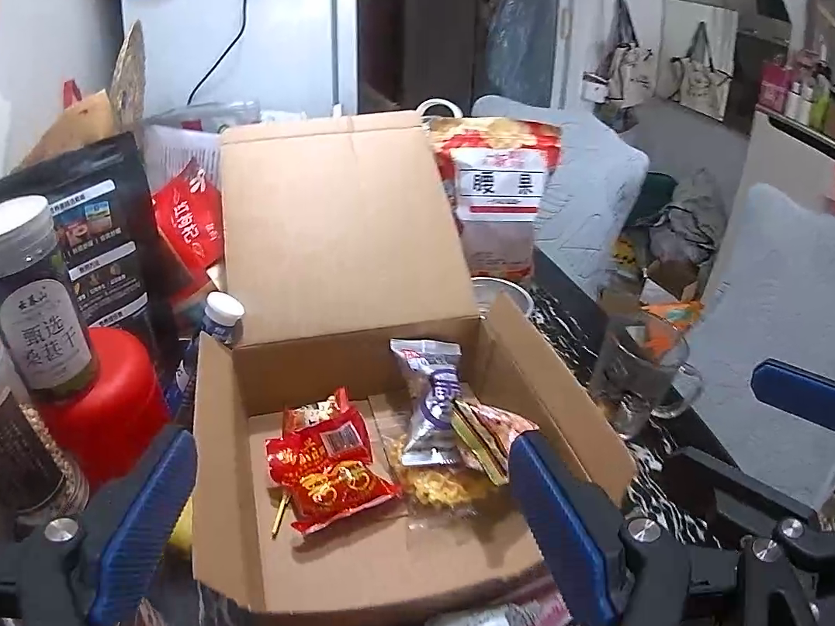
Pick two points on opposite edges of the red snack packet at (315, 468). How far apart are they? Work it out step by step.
Physical span: about 8.2 cm
Opposite edges: (280, 486), (370, 441)
Span in pixels = sqrt((370 - 280)^2 + (486 - 441)^2) = 101 px
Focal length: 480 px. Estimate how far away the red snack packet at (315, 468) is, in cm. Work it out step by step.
Depth = focal length * physical span / span in pixels = 480 * 8.2 / 101 = 39.0 cm
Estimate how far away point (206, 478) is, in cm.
26.8
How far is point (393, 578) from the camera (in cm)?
31.6
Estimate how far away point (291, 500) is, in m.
0.372
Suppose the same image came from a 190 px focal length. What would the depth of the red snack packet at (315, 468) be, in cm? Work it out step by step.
Depth = focal length * physical span / span in pixels = 190 * 8.2 / 101 = 15.4 cm
